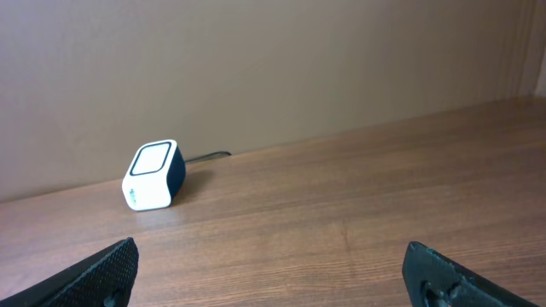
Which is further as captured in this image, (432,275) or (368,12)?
(368,12)

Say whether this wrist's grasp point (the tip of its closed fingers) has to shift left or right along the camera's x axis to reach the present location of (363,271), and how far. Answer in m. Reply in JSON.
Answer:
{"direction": "right", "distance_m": 0.099}

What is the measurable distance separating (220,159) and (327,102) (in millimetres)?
269

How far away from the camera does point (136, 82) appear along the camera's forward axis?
1.877 ft

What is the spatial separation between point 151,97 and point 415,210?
0.533 m

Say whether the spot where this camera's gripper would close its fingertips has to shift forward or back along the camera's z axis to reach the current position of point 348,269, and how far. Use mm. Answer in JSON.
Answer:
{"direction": "forward", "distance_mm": 205}

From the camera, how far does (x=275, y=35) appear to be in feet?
1.740

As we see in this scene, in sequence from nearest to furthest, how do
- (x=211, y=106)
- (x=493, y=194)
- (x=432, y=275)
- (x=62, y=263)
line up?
(x=432, y=275) → (x=493, y=194) → (x=62, y=263) → (x=211, y=106)

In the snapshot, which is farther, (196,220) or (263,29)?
(263,29)

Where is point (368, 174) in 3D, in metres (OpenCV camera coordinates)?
(0.160, 0.036, 0.452)

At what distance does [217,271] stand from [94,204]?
15.48 inches

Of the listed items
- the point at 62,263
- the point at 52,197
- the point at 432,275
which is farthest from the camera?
the point at 52,197

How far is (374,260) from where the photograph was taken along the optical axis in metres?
0.302

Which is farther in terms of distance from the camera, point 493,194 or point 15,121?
point 15,121

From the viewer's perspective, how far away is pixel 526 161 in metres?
0.393

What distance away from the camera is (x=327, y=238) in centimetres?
34.8

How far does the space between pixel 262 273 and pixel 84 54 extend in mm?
544

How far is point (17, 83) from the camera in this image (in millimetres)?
574

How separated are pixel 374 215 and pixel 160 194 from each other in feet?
1.165

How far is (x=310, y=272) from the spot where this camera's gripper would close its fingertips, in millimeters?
239

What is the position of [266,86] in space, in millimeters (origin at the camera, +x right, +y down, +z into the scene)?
(-8, -137, 576)

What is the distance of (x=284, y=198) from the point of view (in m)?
0.445

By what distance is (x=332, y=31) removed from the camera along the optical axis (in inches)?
20.72

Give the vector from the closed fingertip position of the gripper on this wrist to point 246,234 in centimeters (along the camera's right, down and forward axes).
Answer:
(-3.4, 8.0, 29.5)

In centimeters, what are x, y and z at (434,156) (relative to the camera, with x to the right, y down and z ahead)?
(27.2, 0.7, 45.5)

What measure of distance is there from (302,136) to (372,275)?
0.379 m

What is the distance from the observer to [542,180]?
0.354 metres
